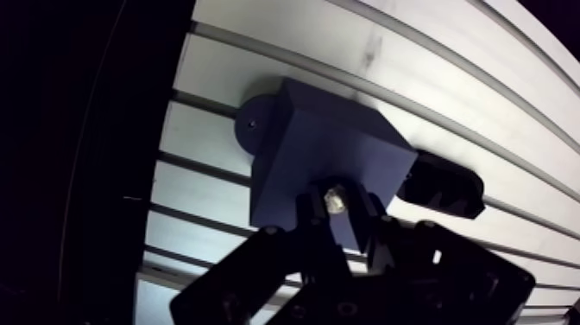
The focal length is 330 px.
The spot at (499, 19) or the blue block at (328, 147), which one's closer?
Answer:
The blue block at (328, 147)
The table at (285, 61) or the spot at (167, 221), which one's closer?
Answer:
The table at (285, 61)
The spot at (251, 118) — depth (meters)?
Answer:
0.223 meters
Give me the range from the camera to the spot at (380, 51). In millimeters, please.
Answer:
213 millimeters
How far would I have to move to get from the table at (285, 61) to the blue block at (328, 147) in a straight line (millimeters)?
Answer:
83 millimeters
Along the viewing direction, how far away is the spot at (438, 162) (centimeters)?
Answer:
24.8 centimeters
